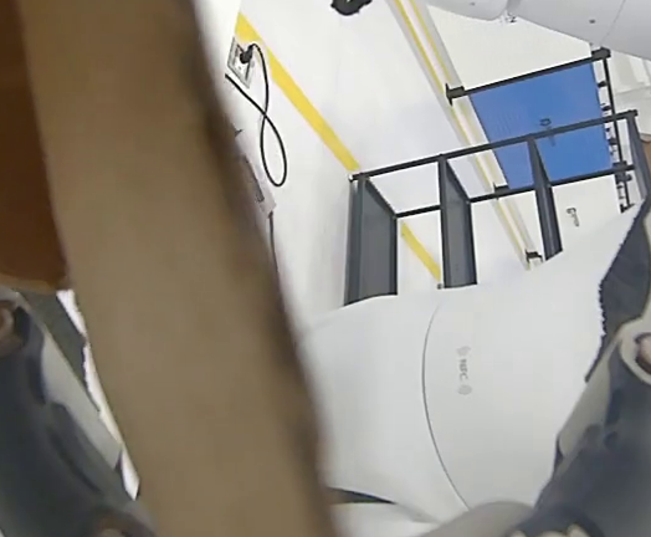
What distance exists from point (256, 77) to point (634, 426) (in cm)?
188.3

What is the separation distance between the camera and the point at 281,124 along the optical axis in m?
1.938

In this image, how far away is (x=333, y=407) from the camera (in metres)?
0.593

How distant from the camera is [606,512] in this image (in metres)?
0.071

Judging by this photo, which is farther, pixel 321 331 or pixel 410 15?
pixel 410 15

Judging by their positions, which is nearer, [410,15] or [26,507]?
[26,507]

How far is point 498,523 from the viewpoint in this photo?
0.216 feet

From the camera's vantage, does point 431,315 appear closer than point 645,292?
No

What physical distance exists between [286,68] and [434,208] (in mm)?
1060

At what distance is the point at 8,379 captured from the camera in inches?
3.11

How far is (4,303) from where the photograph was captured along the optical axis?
0.084m

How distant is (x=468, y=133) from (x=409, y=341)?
369.1 centimetres

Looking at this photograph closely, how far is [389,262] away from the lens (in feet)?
7.919

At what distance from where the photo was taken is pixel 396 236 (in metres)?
2.531

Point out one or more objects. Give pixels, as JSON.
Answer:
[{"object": "carton panel", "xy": [113, 118]}]

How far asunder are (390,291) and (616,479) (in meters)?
2.313

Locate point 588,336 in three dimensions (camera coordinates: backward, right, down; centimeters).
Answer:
(-43.6, 18.9, 4.9)

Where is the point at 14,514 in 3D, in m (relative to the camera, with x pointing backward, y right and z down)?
(-0.071, -0.035, 0.027)
